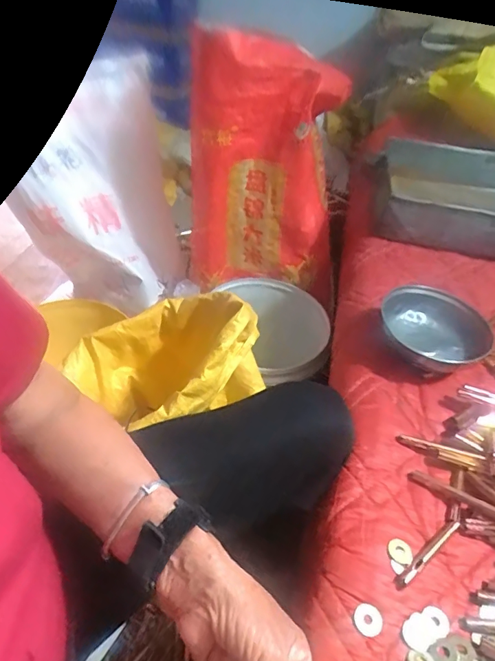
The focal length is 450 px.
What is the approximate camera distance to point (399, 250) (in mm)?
821

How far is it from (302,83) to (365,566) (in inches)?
32.96

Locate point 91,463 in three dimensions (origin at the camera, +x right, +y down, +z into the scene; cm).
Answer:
(-12.7, 10.7, 36.8)

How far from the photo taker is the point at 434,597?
402 mm

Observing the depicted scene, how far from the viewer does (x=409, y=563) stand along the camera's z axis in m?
0.412

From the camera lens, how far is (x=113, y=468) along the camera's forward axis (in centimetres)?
37.1

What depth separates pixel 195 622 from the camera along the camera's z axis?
31.4cm

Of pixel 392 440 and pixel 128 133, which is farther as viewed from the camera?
pixel 128 133

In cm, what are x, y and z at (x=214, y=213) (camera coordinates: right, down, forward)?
(-6.8, -23.8, 92.1)

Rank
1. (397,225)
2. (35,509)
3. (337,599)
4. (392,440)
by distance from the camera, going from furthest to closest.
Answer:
(397,225) → (392,440) → (337,599) → (35,509)

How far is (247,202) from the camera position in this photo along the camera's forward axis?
95.3 centimetres

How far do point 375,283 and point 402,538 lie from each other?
0.439 m

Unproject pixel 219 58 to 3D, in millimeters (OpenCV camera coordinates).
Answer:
(-48, -470, 786)

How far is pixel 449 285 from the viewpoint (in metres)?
0.763

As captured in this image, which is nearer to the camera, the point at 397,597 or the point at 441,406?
the point at 397,597

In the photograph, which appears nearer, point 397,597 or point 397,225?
point 397,597

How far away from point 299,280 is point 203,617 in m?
0.795

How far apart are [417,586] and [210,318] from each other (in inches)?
17.38

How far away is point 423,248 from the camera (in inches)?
33.35

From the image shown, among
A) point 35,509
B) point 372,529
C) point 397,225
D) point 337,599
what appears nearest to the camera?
point 35,509

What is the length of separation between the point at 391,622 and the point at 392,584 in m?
0.029

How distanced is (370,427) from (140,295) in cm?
70.5

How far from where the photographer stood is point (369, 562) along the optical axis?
41.0 cm
